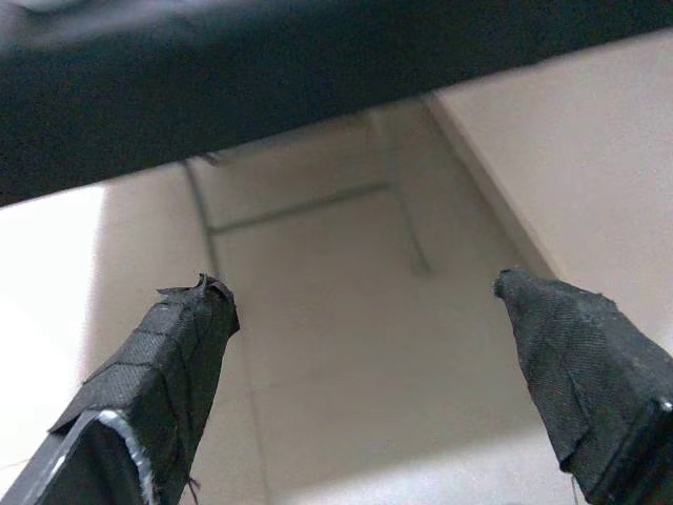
Pixel (35, 63) — depth? Answer in a sentence. Answer: Pixel (35, 63) lies at roughly 27.5 cm from the camera.
How far does pixel (535, 220) lie from the point of view of this shot? Answer in a sentence. Answer: From where the picture was taken, pixel (535, 220) is about 85.2 cm away.
When you look at this picture and think about how far things are from the camera, which would you say is nearer, pixel (111, 165) or pixel (246, 431)? Answer in a sentence. Answer: Of pixel (111, 165) and pixel (246, 431), the lower depth value goes to pixel (111, 165).
camera to pixel (492, 161) distance pls
Answer in a sentence. Answer: Pixel (492, 161) is at a depth of 93.5 cm.
In this picture, how far from the camera is pixel (250, 19)? Answer in a sentence. Answer: Seen from the camera, pixel (250, 19) lies at a depth of 28.5 cm.
Distance, pixel (35, 63) to pixel (111, 165)? Answer in a sentence. Answer: Between pixel (35, 63) and pixel (111, 165), the distance is 8.5 cm.
